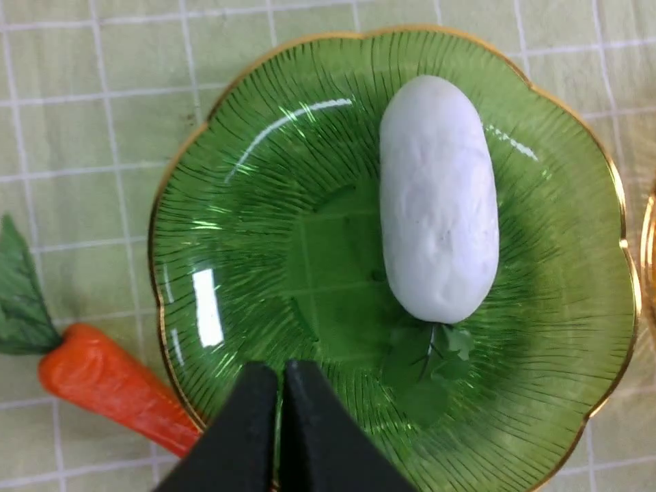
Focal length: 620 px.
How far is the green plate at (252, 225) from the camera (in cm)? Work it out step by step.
True size ≈ 24.7 cm
Opposite edges: (162, 183), (636, 318)
Apparent size = √((636 - 162)² + (318 - 183)²) = 493 px
Depth = focal length × true size / apparent size = 620 × 24.7 / 493 = 31.1 cm
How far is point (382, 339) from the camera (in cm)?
34.0
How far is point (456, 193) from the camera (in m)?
0.296
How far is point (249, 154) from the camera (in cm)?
32.0
